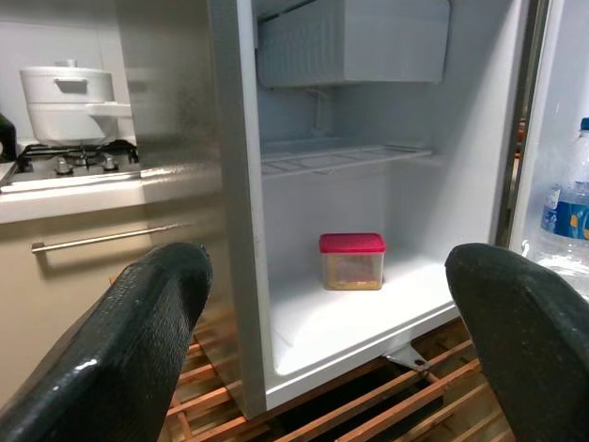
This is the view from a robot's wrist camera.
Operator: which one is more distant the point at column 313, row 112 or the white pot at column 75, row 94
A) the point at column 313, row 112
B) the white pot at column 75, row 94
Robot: B
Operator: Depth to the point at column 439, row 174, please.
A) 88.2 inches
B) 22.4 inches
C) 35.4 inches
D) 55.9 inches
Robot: B
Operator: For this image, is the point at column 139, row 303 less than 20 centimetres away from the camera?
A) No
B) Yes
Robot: B
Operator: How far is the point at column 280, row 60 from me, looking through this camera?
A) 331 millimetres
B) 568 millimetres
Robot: B
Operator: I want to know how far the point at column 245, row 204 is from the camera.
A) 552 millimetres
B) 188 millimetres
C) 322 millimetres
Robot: C
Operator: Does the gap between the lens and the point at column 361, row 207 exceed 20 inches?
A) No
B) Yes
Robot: B
